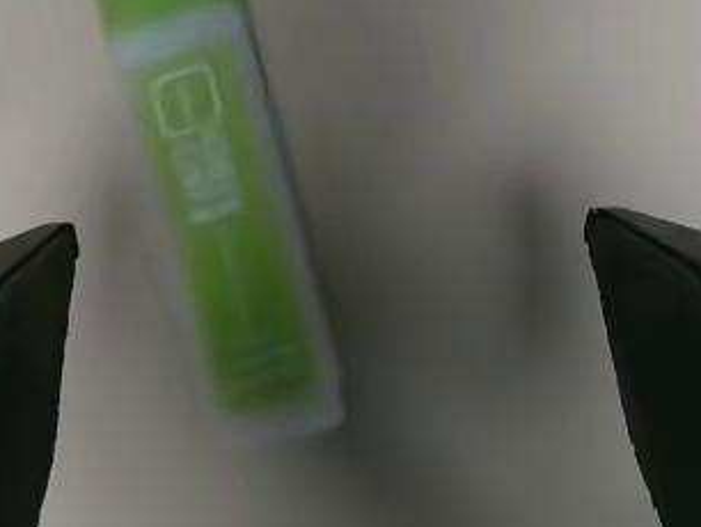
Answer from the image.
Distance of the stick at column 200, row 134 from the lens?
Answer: 153 millimeters
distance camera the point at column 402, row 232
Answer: 156 millimeters
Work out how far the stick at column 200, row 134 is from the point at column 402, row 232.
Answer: 38 millimeters
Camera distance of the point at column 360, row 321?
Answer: 157 millimeters
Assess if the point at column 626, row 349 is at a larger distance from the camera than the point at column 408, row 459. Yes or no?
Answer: No
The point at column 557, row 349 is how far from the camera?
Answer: 154 millimeters
